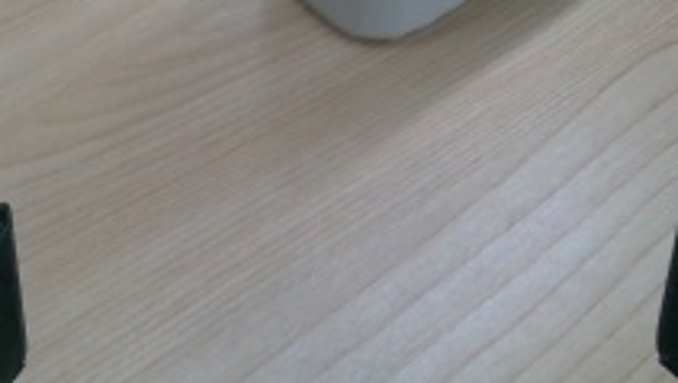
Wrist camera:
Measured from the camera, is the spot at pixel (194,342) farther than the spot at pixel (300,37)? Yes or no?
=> No.
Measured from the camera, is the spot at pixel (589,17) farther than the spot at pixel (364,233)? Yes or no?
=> Yes.
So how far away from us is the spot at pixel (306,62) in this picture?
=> Roughly 218 mm.
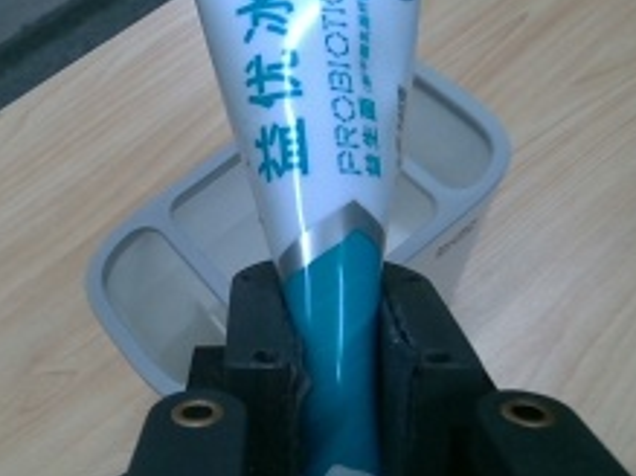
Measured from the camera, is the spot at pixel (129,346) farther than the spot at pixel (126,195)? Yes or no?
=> No.
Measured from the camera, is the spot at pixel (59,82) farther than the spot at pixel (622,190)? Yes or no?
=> Yes.
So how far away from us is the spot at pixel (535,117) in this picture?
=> Roughly 376 mm.
